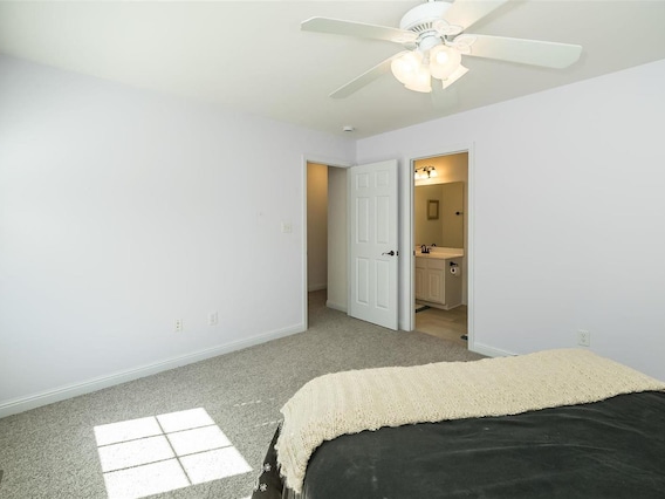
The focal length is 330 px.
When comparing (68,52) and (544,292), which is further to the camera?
(544,292)

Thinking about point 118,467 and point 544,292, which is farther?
point 544,292

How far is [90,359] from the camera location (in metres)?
2.63

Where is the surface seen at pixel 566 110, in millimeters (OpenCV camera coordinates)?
(1893, -1121, 2625)

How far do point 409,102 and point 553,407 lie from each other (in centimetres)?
264

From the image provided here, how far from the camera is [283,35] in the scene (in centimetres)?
197

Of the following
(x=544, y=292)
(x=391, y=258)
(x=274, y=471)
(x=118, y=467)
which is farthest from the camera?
(x=391, y=258)

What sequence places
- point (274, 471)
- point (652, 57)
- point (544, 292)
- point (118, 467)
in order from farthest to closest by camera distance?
point (544, 292) > point (652, 57) > point (118, 467) > point (274, 471)

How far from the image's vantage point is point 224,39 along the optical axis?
203cm

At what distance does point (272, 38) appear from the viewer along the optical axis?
2.00 m

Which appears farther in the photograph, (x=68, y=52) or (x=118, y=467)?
(x=68, y=52)

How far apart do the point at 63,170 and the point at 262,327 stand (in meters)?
2.16

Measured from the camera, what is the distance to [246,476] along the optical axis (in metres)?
1.70

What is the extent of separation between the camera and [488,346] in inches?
125

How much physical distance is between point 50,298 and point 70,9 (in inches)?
72.7

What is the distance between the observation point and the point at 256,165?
3501 mm

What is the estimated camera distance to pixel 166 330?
2999 mm

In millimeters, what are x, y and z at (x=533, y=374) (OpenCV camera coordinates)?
(865, 536, 1400)

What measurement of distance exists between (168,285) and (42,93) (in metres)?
1.62

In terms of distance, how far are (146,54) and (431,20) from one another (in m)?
1.87

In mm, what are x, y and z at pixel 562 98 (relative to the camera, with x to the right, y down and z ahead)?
(1874, -1222, 2639)

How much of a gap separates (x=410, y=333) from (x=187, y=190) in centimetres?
278

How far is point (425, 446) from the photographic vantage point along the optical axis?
0.99 metres
